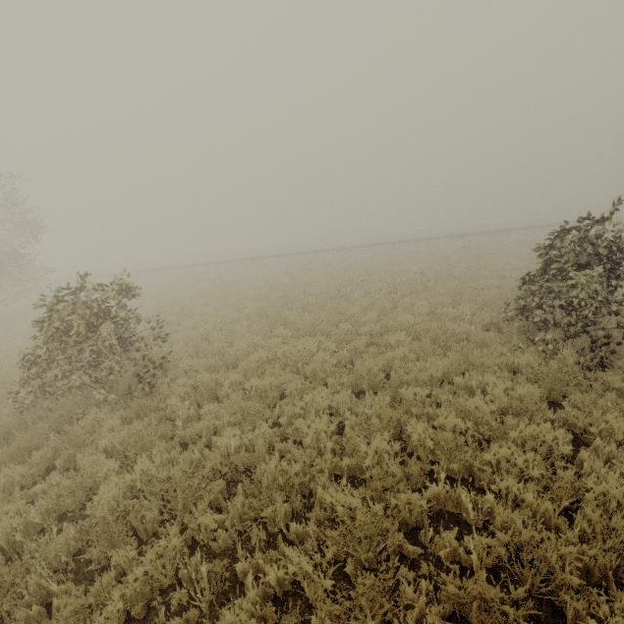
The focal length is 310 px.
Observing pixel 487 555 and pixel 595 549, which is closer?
pixel 595 549

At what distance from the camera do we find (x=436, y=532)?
3.78m

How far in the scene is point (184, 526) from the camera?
4221mm

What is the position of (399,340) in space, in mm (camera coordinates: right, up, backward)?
(2284, -743, -8215)

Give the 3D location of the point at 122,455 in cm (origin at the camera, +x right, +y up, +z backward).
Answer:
(-339, -256, -561)

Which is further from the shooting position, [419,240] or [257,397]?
[419,240]

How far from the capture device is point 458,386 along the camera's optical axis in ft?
21.2

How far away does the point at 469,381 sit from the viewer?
6.31 meters

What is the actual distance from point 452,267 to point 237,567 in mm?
16068

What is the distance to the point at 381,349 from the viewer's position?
8.36 meters

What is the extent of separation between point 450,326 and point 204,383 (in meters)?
6.57

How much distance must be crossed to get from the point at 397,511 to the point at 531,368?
4.53m

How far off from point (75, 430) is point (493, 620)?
6.60m

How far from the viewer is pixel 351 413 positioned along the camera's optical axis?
6.12 metres

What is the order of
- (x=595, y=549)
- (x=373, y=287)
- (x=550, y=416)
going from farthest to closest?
1. (x=373, y=287)
2. (x=550, y=416)
3. (x=595, y=549)

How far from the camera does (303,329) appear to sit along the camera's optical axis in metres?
10.4

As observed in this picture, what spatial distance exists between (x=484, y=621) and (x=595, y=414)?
3.62m

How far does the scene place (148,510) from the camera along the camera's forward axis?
4323 millimetres

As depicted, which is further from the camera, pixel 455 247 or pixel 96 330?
pixel 455 247

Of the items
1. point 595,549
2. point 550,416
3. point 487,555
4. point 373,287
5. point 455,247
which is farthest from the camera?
point 455,247

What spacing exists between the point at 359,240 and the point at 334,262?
813 inches

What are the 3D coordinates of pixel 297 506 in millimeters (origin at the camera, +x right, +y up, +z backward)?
(-199, -2617, -4227)
